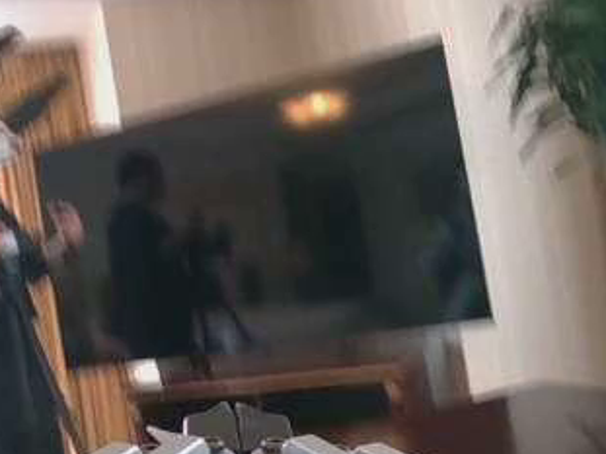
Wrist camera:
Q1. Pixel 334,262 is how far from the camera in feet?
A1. 7.6

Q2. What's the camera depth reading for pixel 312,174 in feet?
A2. 7.7

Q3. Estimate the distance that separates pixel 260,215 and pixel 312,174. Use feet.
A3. 0.7

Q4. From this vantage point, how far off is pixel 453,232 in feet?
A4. 7.6

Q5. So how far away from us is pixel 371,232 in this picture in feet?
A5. 7.6

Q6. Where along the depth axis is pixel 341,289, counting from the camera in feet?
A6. 7.6

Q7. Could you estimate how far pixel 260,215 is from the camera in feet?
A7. 7.6

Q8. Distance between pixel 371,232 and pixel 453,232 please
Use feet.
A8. 0.8

